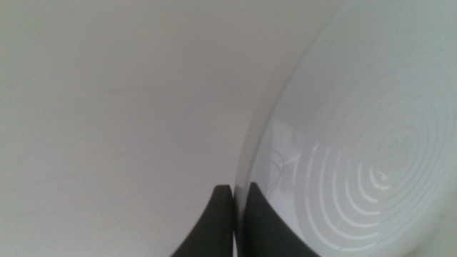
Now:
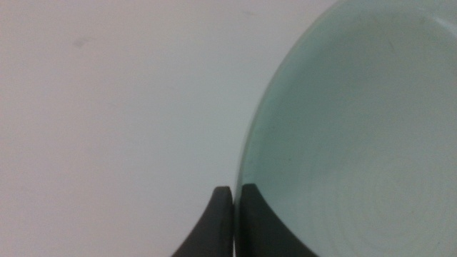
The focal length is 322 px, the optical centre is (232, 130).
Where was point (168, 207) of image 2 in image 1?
[135, 10]
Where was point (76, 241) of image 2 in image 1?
[3, 67]
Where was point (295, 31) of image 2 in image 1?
out of view
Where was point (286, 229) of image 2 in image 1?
on the gripper
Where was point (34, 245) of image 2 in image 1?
out of view
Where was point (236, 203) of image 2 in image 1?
on the gripper
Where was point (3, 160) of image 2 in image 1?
out of view
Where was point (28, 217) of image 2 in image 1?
out of view
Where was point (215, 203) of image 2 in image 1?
on the gripper
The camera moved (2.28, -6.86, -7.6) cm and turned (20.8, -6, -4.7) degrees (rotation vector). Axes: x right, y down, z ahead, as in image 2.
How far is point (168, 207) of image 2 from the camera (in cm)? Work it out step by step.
In image 1: (135, 10)
Lens distortion: small
Corrected for the turn = (135, 10) rotated by (-20.8, 6, 4.7) degrees = (181, 128)
Parallax in y = 128 − 207 = -79 px
Pixels from centre = 128 − 130 = -2 px
Depth = (focal length × move down − pixels from centre × move ahead) ÷ parallax = (322 × (-6.86) − (-2) × (-7.6)) ÷ (-79) = (-2208.92 − 15.2) ÷ (-79) = -2224.12 ÷ (-79) = 28.2 cm
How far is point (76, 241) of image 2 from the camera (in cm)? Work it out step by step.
In image 1: (3, 67)
Lens distortion: small
Corrected for the turn = (3, 67) rotated by (-20.8, 6, 4.7) degrees = (54, 169)
Parallax in y = 169 − 241 = -72 px
Pixels from centre = 169 − 130 = 39 px
Depth = (focal length × move down − pixels from centre × move ahead) ÷ parallax = (322 × (-6.86) − 39 × (-7.6)) ÷ (-72) = (-2208.92 − (-296.4)) ÷ (-72) = -1912.52 ÷ (-72) = 26.6 cm
